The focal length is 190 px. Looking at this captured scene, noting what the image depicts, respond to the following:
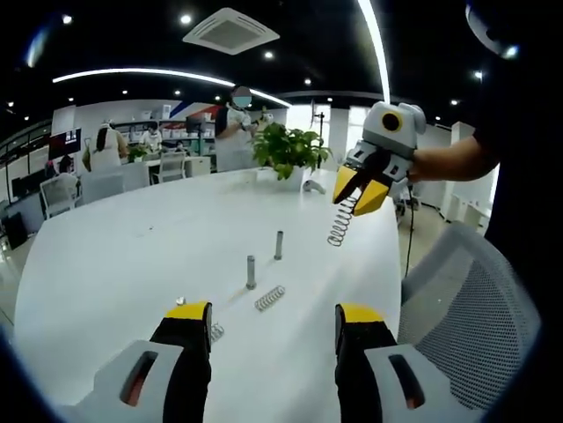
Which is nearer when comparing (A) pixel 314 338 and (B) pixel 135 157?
(A) pixel 314 338

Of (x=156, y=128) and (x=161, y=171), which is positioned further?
(x=156, y=128)

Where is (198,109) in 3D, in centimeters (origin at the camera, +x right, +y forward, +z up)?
(-228.1, 428.5, 305.6)

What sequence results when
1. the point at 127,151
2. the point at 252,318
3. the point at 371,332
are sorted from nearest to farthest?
the point at 371,332 < the point at 252,318 < the point at 127,151

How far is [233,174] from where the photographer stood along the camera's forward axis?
1274 mm

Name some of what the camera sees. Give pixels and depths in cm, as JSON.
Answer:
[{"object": "potted plant", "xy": [290, 150], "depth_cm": 82.6}]

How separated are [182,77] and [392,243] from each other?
5439 millimetres

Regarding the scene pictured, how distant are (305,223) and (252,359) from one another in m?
0.414

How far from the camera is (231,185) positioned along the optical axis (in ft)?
3.061

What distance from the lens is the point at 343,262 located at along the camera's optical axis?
0.355 m

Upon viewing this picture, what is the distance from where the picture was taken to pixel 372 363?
0.152ft

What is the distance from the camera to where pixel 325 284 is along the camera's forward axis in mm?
293

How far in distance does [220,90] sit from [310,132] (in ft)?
17.305

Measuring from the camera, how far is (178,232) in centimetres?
42.5

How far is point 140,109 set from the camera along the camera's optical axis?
3059mm

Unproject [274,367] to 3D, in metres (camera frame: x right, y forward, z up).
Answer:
(-0.005, 0.153, -0.162)

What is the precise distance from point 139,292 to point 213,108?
5.736 meters

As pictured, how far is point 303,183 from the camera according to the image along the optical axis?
0.994 metres
